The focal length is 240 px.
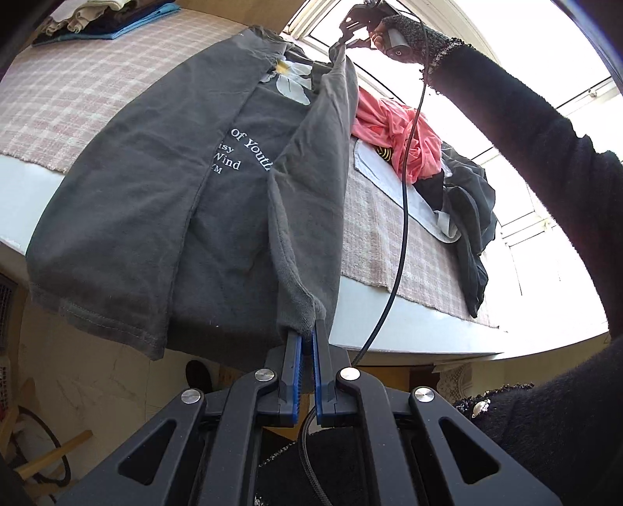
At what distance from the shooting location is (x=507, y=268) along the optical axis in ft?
3.186

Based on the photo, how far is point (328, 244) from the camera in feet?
0.513

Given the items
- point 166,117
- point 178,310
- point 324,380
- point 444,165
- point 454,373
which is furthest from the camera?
point 454,373

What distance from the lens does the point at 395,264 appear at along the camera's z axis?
11.29 inches

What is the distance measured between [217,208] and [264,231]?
0.041 m

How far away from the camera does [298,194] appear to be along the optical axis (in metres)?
0.158

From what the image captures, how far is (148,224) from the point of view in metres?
0.129

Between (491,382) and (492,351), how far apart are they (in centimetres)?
24.4

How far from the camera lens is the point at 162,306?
12.3 centimetres

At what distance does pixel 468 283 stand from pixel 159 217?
0.489 meters

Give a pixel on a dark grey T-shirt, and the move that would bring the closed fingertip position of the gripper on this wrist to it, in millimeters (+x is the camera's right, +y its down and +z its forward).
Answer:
(164, 187), offset (-104, -90, 12)

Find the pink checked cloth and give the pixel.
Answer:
[78, 90]

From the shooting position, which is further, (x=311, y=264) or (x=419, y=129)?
(x=419, y=129)

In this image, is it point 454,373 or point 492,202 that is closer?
point 492,202

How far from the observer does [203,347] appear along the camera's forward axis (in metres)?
0.143

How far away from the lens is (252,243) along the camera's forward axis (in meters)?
0.176

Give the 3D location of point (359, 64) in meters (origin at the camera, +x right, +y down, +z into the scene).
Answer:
(0.158, -0.629, 0.547)

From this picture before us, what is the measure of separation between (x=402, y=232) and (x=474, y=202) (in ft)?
0.657

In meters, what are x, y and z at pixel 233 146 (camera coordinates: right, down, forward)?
(-0.070, -0.107, 0.191)
